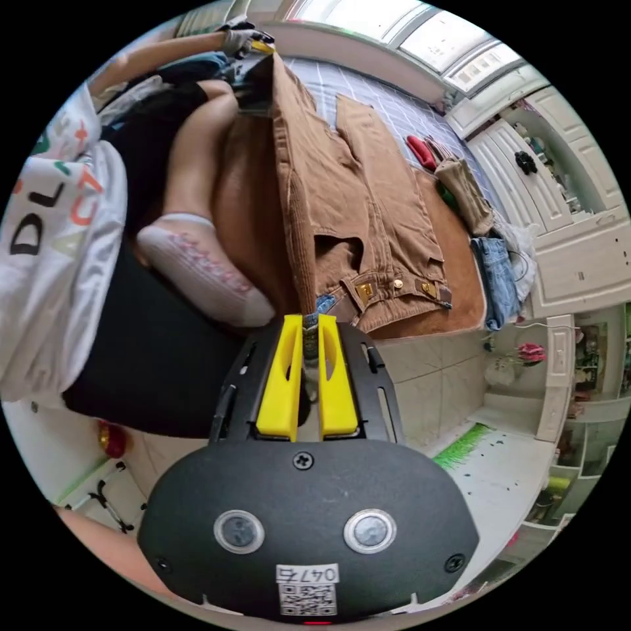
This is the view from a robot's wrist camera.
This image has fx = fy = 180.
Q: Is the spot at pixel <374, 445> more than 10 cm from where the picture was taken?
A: No.
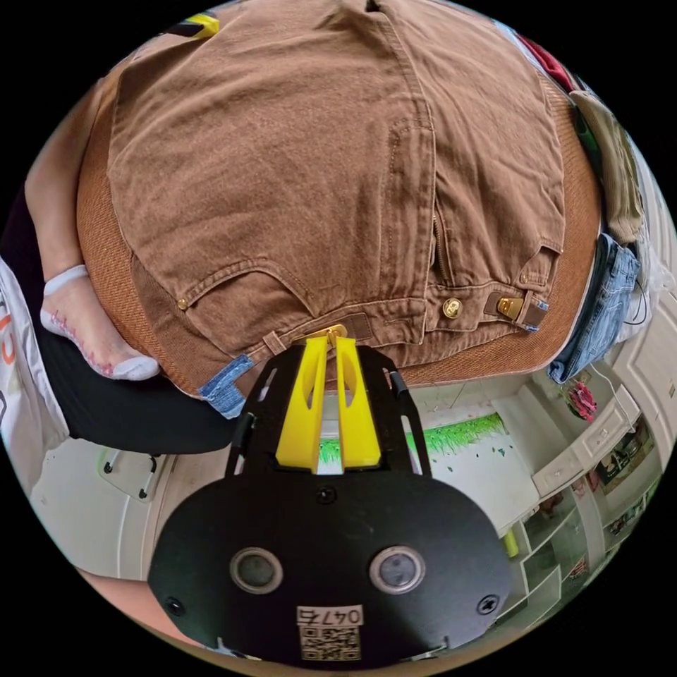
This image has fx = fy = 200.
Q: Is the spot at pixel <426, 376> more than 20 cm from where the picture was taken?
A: Yes.
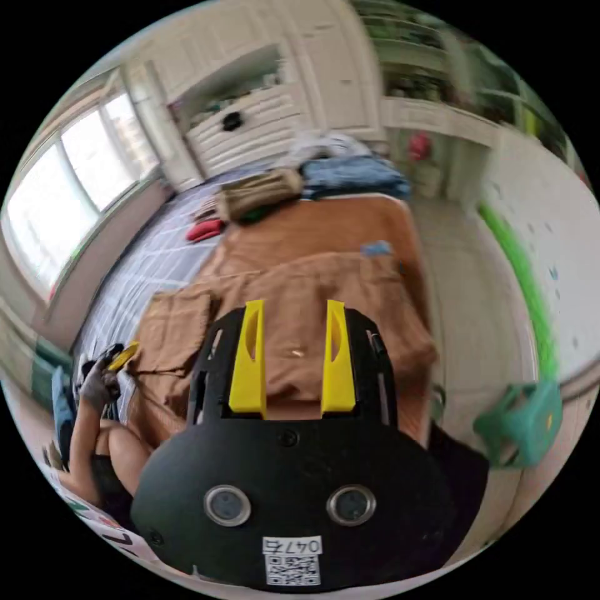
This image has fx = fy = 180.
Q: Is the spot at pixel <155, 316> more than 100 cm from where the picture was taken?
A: No.
